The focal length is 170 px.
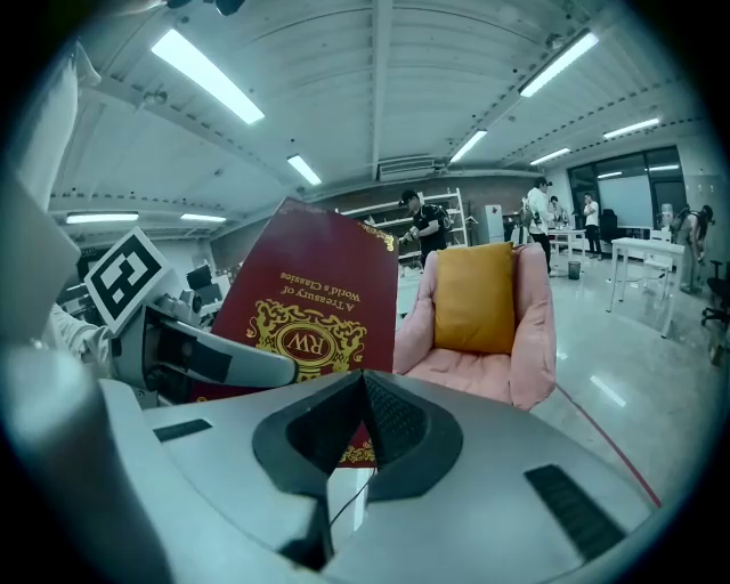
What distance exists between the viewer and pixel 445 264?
2.690 feet

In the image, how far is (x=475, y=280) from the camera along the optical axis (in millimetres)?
688

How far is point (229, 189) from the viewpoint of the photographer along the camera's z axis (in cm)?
262.1

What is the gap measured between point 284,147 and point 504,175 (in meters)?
5.380

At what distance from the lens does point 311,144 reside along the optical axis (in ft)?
7.209

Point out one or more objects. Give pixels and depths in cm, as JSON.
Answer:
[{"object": "gold-stamped cover", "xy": [302, 314], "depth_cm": 13.8}]

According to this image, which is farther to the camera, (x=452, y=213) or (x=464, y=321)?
(x=452, y=213)

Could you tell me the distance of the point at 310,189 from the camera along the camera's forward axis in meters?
3.768

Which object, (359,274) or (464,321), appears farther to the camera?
(464,321)

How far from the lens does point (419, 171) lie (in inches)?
132.94

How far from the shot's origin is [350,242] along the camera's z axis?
0.185 meters

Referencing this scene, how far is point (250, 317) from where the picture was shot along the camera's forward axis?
0.122 m

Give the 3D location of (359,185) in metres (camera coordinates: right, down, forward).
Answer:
(-0.123, -2.540, 3.812)

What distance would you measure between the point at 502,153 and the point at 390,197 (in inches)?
122.37

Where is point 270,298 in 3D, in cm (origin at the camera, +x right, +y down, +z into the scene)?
(-7.9, 0.7, 13.4)

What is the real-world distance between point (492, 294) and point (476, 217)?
164.98 inches

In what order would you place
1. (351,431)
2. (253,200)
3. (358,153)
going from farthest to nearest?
(253,200) > (358,153) > (351,431)

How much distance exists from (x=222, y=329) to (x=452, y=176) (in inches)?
201.15
